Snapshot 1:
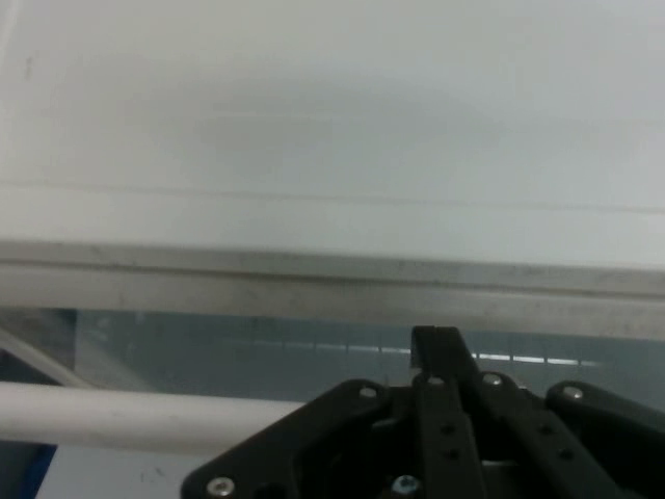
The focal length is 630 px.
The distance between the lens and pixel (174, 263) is 207 millimetres.
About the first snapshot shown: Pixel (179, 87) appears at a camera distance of 228 millimetres.
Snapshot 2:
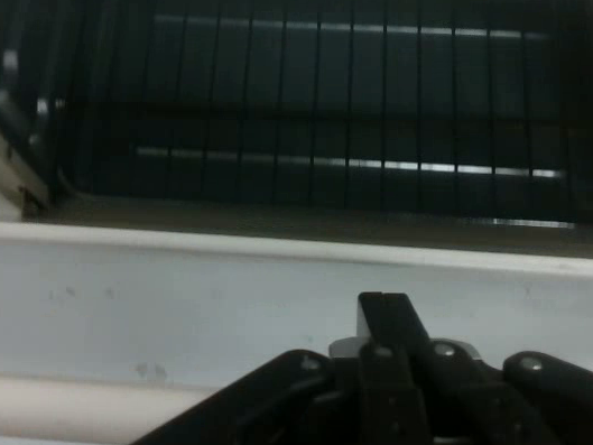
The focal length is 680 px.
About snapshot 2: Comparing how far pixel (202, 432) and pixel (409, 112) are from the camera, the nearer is pixel (202, 432).
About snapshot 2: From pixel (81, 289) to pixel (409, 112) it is 254 millimetres.
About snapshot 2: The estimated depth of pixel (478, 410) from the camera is 112 millimetres.
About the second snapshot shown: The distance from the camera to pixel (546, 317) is 453 millimetres.
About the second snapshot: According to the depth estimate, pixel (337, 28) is 489 millimetres from the camera.
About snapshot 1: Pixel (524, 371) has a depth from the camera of 457 millimetres.
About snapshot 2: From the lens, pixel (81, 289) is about 456 millimetres away.
